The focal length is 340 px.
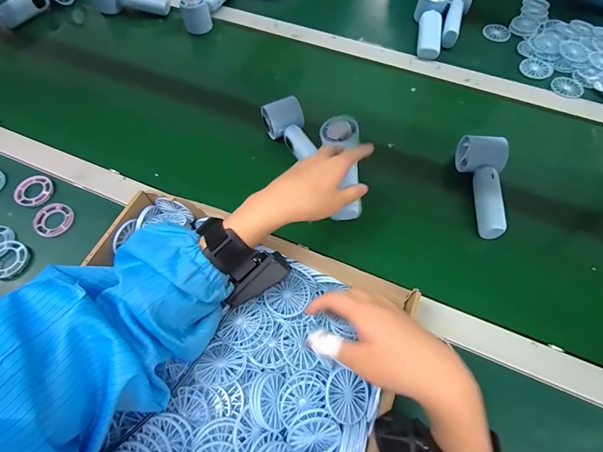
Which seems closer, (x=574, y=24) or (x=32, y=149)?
(x=32, y=149)

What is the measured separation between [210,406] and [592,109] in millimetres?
724

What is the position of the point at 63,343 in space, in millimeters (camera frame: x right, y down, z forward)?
(-172, 85, 246)

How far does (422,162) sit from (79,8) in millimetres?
808

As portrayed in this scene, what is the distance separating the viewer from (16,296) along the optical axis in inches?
10.00

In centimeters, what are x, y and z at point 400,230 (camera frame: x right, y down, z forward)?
(17.1, 0.8, 59.0)

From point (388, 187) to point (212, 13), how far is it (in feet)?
1.652

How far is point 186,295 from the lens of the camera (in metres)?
0.304

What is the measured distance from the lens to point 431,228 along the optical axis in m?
0.572

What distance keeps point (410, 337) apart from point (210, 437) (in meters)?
0.198

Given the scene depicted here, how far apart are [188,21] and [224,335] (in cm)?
61.6

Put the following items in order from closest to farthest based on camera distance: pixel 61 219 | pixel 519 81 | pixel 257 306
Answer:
pixel 257 306
pixel 61 219
pixel 519 81

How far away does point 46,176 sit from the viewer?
1.652ft

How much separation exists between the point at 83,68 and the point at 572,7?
44.00 inches

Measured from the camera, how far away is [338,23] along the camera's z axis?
0.756 meters

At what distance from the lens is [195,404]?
32.3 centimetres

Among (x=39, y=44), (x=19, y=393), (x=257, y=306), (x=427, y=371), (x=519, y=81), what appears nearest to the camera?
(x=19, y=393)

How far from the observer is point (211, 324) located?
1.090ft

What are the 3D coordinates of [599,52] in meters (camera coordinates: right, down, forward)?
(0.535, -0.311, 0.615)

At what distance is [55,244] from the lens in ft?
1.542

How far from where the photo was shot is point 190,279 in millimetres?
301

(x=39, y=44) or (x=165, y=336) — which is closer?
(x=165, y=336)
